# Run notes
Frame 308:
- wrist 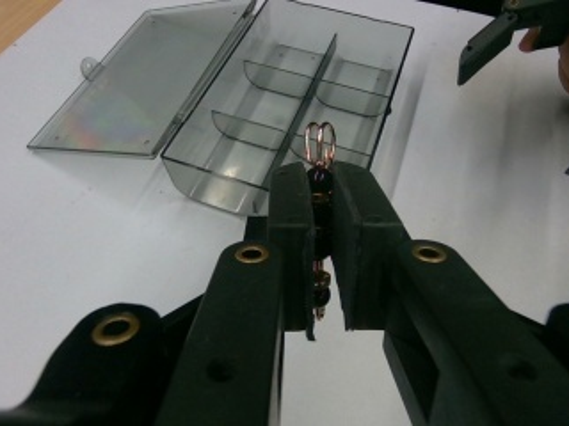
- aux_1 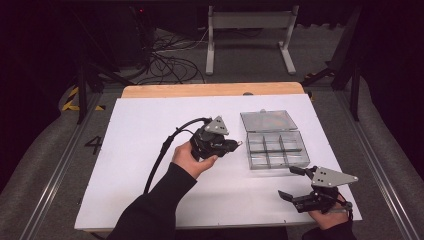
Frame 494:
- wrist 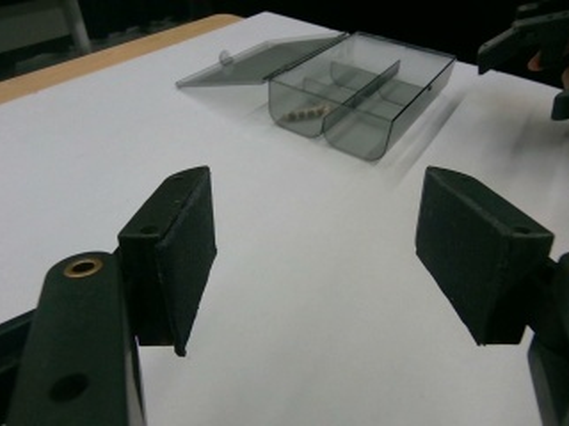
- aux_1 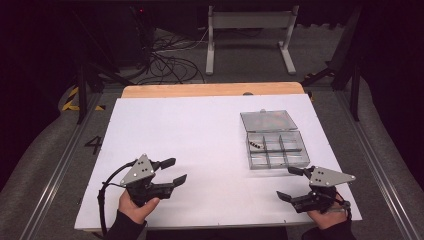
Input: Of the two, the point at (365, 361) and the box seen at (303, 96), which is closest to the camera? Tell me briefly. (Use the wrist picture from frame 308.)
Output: The point at (365, 361), I think.
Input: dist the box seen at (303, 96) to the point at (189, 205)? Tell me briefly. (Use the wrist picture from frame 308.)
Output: approx 5.0 in
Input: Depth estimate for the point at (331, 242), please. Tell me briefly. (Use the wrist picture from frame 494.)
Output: The camera is 10.6 in from the point at (331, 242).
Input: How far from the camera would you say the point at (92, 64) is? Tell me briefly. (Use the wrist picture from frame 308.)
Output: I'd say 13.0 in.
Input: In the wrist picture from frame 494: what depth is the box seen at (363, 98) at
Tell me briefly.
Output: The depth is 15.9 in.
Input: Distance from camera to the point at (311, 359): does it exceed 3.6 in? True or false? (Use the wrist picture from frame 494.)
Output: true
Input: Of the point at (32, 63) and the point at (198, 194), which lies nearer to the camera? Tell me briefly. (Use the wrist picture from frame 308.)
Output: I'd say the point at (198, 194).
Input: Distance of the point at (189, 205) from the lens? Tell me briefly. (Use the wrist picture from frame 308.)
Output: 10.7 in or so.
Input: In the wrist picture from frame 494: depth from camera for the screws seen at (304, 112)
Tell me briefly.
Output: Its depth is about 13.8 in.
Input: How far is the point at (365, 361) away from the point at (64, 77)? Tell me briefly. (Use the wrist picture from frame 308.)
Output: About 13.1 in apart.
